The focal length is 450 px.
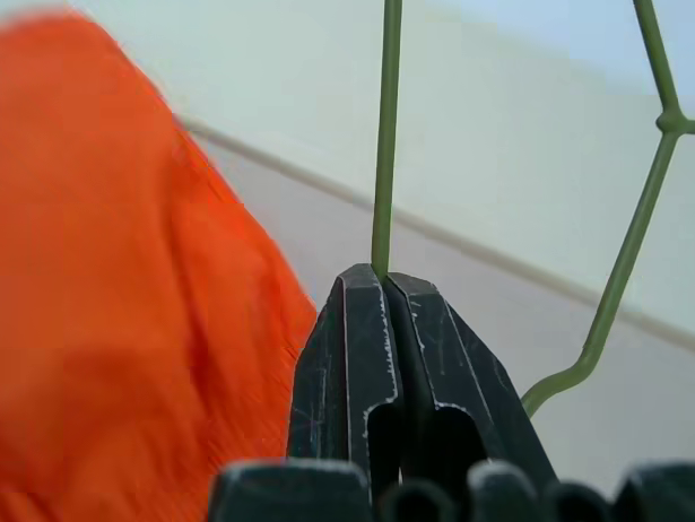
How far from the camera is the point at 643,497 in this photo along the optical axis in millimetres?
51

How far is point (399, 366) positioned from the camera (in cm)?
6.8

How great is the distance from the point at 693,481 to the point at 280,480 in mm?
48

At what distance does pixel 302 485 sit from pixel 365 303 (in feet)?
0.104

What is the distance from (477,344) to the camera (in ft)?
0.230

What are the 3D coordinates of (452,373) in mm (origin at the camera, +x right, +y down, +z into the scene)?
(15, 16, 64)

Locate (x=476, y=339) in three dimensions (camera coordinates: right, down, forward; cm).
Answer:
(2.0, 1.2, 7.1)

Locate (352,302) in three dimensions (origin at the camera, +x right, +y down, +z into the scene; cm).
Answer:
(0.1, 0.7, 7.5)

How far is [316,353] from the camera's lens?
6.9cm

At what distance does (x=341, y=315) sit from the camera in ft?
0.241

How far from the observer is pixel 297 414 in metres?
0.061

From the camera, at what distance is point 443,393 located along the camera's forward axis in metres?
0.060

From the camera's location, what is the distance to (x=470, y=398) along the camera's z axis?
61mm

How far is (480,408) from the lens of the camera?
2.36 inches
